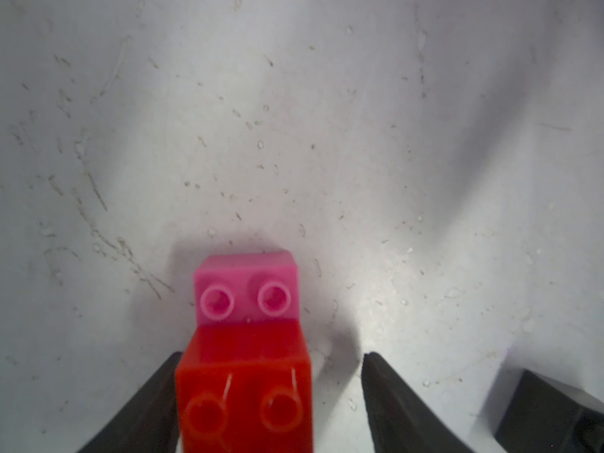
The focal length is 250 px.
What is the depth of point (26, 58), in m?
0.085
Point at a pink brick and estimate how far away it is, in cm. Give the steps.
Position in the image: (245, 287)
Opposite edges: (194, 291), (298, 285)
Size in pixels = √((298 - 194)² + (291 - 285)²) = 104 px
Real size ≈ 3.1 cm
Depth = focal length × real size / size in pixels = 250 × 3.1 / 104 = 7.5 cm
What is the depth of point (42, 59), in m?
0.085
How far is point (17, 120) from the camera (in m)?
0.086
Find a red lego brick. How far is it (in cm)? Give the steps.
Position in the image: (243, 370)
Opposite edges: (176, 389), (311, 386)
Size in pixels = √((311 - 176)² + (389 - 386)²) = 135 px
Real size ≈ 3.1 cm
Depth = focal length × real size / size in pixels = 250 × 3.1 / 135 = 5.7 cm
